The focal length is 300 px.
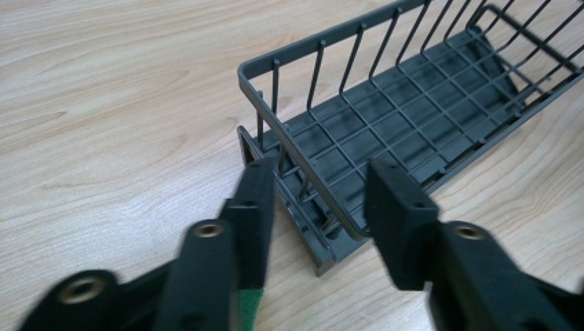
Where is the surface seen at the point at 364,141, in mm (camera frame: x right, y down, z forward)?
(54, -18, 226)

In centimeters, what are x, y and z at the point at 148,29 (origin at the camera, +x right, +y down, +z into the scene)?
(-13.3, -12.5, 27.4)

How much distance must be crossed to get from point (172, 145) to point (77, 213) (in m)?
0.075

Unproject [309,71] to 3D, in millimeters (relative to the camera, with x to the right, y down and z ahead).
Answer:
(15, -86, 270)

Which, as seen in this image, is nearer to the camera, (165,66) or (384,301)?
(384,301)

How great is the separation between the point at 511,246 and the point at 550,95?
107 millimetres

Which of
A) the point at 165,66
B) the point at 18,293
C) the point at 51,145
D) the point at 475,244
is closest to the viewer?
the point at 475,244

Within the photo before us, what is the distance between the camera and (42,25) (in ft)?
0.861

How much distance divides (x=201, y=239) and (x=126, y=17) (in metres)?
0.295

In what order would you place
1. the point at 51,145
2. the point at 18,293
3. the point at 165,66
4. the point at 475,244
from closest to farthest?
the point at 475,244 → the point at 18,293 → the point at 51,145 → the point at 165,66

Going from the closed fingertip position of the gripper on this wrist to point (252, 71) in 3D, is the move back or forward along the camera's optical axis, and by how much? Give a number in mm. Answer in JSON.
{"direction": "forward", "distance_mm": 28}

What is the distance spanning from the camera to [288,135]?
130 millimetres

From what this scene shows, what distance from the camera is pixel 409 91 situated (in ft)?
0.806

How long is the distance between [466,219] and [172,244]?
0.210m

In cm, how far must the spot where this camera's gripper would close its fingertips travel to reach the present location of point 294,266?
10.1

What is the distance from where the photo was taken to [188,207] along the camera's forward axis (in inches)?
8.10

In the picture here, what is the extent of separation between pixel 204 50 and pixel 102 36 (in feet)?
0.298

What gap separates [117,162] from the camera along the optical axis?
215 mm

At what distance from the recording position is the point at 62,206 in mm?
197

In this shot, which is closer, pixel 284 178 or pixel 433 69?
pixel 284 178

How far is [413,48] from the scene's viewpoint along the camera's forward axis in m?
0.297

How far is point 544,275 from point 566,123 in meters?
0.152

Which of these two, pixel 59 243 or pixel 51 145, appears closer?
pixel 59 243

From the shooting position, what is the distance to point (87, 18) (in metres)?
0.272

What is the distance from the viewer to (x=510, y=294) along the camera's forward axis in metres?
0.052

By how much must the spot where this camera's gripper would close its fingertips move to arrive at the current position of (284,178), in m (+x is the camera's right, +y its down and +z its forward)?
(-0.014, 0.001, 0.075)

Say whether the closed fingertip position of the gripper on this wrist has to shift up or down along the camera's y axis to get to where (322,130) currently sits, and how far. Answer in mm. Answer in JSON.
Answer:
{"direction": "up", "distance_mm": 34}
